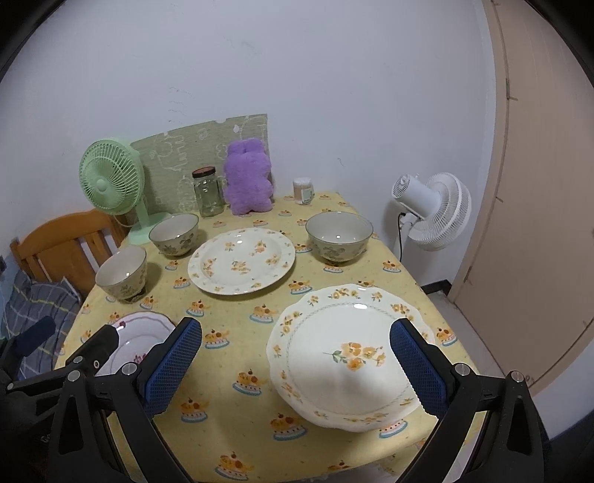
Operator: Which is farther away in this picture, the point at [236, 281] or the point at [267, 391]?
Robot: The point at [236, 281].
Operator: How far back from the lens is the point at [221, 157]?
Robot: Looks like 25.1 in.
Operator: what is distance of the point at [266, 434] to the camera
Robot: The point at [266, 434] sits about 7.6 in away.
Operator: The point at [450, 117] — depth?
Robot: The depth is 25.5 in.
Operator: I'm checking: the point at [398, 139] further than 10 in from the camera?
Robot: Yes.
